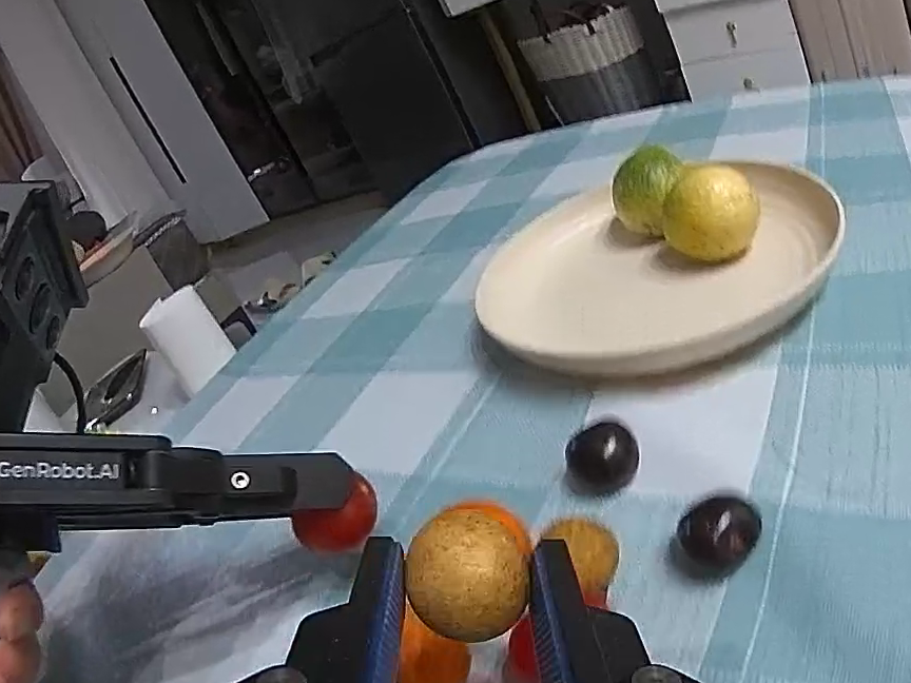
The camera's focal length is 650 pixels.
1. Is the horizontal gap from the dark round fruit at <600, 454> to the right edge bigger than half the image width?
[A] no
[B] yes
A
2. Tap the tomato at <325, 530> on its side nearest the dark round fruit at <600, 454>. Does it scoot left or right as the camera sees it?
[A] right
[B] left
B
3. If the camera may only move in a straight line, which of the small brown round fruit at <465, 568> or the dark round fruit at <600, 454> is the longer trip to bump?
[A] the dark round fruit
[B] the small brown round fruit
A
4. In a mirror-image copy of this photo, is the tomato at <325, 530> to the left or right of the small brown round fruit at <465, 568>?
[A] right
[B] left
A
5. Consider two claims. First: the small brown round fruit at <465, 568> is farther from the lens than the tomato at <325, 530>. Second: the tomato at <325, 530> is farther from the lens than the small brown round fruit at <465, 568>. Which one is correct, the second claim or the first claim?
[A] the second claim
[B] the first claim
A
